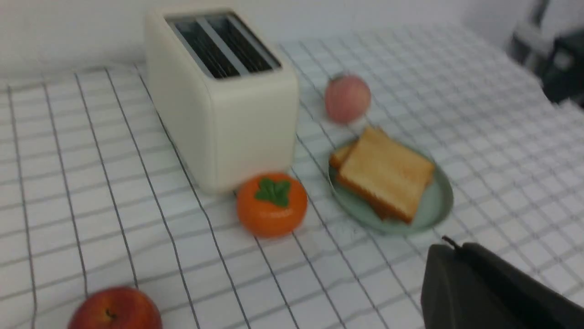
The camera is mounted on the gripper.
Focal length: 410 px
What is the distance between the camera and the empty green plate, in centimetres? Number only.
not in view

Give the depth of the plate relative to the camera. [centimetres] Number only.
59.0

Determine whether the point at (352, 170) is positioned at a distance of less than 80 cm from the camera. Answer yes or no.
yes

